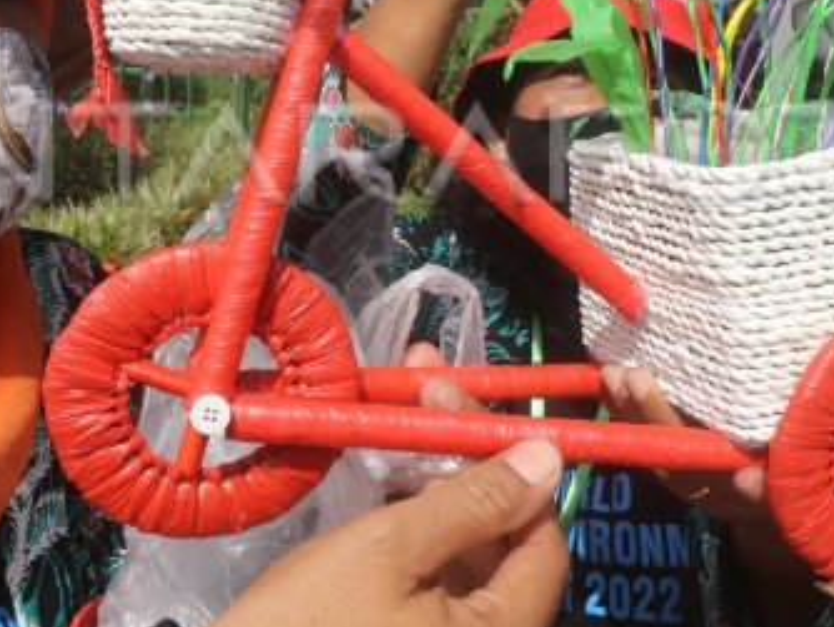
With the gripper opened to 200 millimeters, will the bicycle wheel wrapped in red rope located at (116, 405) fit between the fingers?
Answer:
Yes
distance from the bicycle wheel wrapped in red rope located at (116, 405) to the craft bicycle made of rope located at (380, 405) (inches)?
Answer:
The distance is about 3.2 inches.
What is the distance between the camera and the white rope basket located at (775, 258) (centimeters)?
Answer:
Estimated at 35.0 centimeters.
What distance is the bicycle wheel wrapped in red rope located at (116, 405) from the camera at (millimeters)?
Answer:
About 379 millimeters.
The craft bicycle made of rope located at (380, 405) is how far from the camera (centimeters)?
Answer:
Depth: 38.5 centimeters.
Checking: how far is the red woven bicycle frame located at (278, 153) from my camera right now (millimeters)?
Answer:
It's about 380 millimeters away.
